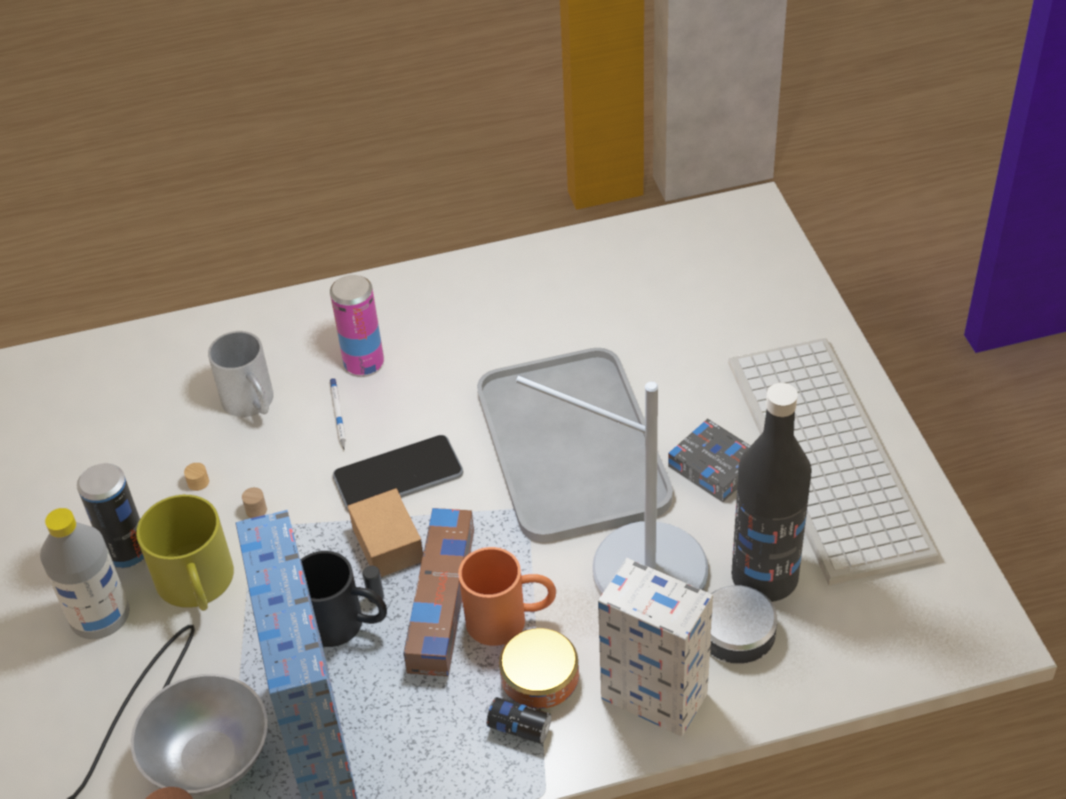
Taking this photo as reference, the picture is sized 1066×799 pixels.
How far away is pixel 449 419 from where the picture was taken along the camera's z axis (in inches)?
79.72

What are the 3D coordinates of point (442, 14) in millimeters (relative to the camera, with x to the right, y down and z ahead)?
(-207, -883, 3744)

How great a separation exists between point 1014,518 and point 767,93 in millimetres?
962

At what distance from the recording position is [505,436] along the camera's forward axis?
1996 millimetres

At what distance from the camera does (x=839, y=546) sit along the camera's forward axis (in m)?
1.847

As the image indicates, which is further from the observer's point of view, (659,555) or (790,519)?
(659,555)

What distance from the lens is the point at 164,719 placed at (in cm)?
172.3

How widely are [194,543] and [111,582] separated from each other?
0.454ft

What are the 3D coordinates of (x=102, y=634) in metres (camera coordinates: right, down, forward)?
(-0.480, 0.262, 1.822)

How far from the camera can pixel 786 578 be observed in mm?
1792

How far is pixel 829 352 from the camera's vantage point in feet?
6.731

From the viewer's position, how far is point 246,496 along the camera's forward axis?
1.920 meters

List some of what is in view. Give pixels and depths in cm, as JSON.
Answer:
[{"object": "bottle", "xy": [772, 502], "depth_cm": 168.8}, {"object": "phone", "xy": [400, 470], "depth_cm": 196.1}]

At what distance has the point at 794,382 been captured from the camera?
201.6 centimetres

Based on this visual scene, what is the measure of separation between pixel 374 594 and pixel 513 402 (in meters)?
0.373

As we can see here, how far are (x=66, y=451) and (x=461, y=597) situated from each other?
0.555 m

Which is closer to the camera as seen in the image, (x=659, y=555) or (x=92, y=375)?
(x=659, y=555)

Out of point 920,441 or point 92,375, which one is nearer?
point 920,441
